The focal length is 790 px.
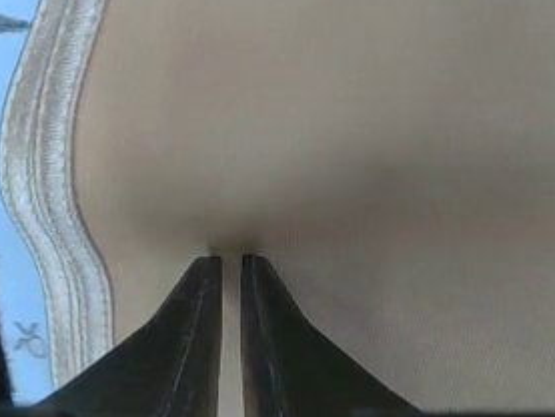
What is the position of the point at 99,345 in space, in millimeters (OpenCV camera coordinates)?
(-40, 31, 176)

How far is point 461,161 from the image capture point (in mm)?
130

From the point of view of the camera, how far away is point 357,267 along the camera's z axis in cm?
14.4

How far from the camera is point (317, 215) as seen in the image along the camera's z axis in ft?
0.468

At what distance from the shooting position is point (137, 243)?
16.1 cm

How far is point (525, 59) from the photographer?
12.0 centimetres

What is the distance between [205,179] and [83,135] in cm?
2.7

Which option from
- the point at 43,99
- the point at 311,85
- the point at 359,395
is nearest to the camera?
the point at 359,395

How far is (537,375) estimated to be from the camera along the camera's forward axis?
0.140 m

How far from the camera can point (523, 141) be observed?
0.410 feet

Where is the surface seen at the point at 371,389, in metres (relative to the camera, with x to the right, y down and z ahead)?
(0.010, 0.019, 0.086)

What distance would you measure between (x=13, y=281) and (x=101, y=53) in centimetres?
6.3

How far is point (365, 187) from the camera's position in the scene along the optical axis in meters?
0.137

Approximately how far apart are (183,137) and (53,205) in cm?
3.7

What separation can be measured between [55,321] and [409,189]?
0.090 meters

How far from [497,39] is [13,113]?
96 millimetres

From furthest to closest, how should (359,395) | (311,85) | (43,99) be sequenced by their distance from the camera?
(43,99), (311,85), (359,395)

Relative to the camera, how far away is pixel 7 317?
0.184 m

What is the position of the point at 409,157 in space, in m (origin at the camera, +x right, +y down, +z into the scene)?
(0.022, -0.009, 0.132)

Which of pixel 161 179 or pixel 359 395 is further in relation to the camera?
pixel 161 179

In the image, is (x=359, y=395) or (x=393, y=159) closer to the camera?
(x=359, y=395)
